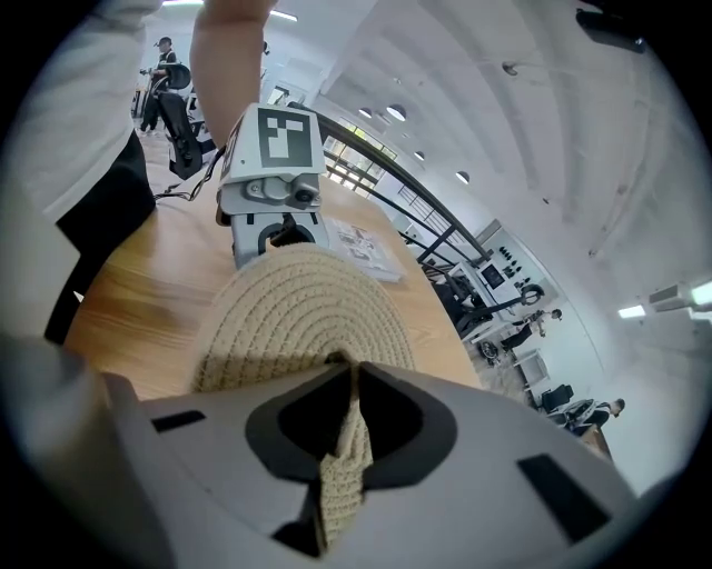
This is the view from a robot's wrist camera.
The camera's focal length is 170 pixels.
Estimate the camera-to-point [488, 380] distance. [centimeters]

194.1 centimetres.

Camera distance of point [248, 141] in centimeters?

10.1 centimetres.

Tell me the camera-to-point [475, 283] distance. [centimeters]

151.2 centimetres.

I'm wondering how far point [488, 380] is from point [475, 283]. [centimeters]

175.5 centimetres.

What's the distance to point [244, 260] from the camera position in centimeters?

13.2 centimetres.

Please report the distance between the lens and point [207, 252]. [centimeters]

20.4 centimetres.

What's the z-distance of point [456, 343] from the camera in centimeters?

44.0 centimetres.

